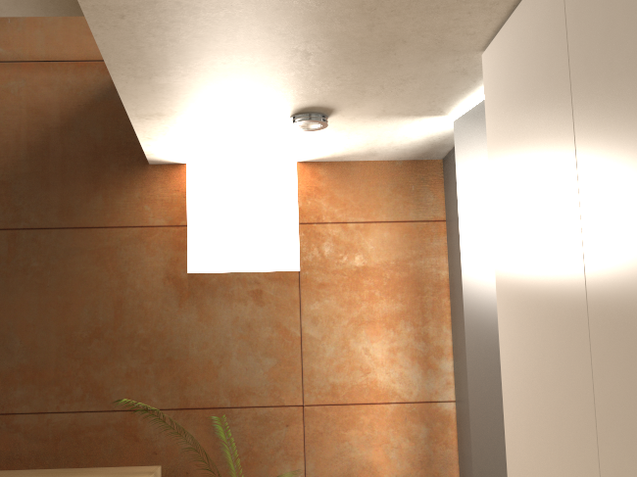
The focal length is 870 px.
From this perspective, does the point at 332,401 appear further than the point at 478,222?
Yes

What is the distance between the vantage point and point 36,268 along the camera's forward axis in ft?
14.9

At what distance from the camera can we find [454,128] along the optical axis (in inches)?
157

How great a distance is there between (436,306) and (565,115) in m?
2.38

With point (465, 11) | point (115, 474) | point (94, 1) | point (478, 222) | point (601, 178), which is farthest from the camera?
point (115, 474)

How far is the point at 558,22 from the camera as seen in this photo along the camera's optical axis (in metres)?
2.47

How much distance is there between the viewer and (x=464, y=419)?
4431 millimetres

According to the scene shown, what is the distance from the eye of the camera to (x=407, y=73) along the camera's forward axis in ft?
11.3

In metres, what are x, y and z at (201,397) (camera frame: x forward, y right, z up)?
(4.51, -0.61, -0.83)

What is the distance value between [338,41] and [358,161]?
5.68ft

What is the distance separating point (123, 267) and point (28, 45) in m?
1.40

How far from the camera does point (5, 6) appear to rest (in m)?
3.36

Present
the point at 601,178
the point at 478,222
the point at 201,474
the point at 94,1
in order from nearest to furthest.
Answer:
the point at 601,178, the point at 94,1, the point at 478,222, the point at 201,474

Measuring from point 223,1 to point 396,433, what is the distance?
8.69 ft

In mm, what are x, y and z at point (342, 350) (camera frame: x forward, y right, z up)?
(4608, 127, -593)

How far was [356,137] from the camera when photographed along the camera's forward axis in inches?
170

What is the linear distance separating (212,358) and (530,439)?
7.13 feet

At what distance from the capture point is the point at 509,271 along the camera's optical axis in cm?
294

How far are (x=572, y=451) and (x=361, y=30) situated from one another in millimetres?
1525

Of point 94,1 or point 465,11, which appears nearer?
point 94,1

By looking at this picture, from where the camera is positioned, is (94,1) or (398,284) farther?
(398,284)

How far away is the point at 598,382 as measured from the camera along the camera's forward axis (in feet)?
7.29

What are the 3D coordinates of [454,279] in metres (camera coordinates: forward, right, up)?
(4.59, 0.71, -0.22)
